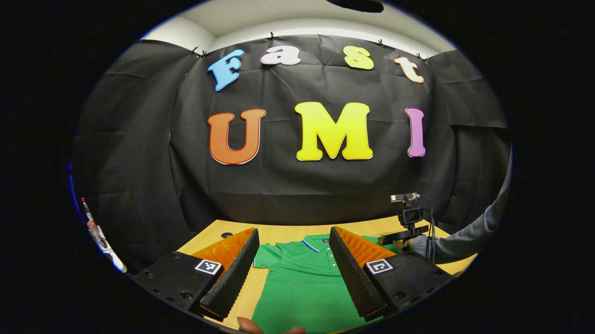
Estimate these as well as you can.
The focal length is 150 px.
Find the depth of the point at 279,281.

Around 29.0 centimetres

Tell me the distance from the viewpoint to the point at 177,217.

Around 58.9 centimetres

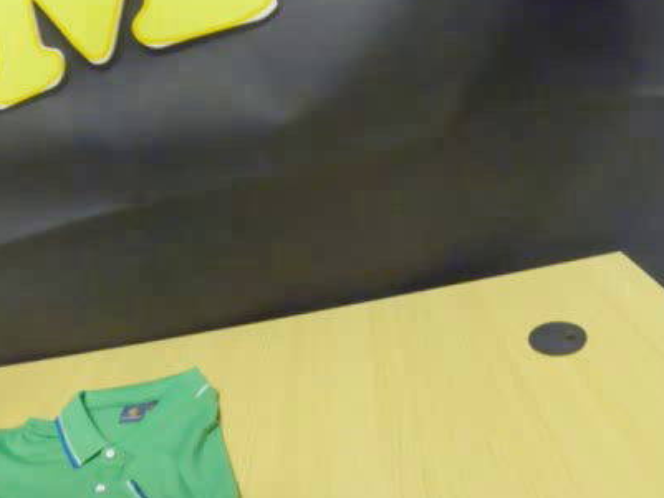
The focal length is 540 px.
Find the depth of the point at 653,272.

Around 56.2 centimetres

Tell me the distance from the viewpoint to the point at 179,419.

Around 45.1 centimetres

